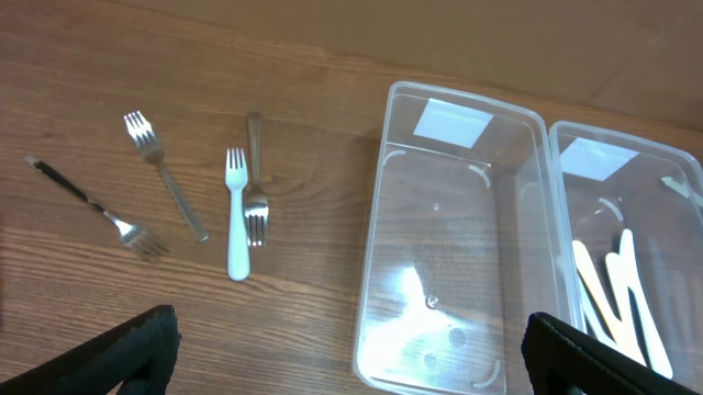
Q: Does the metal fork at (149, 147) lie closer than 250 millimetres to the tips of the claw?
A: nope
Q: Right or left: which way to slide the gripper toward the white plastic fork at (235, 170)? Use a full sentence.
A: In the photo, the white plastic fork at (235, 170) is found to the left of the gripper.
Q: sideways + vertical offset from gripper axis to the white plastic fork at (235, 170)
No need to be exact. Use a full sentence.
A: To line the gripper up with the white plastic fork at (235, 170) in its own frame, it should move 5 inches to the left and 3 inches down.
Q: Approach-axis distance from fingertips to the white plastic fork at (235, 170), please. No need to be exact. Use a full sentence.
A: The remaining forward travel before the fingers are even with the white plastic fork at (235, 170) is 13 inches.
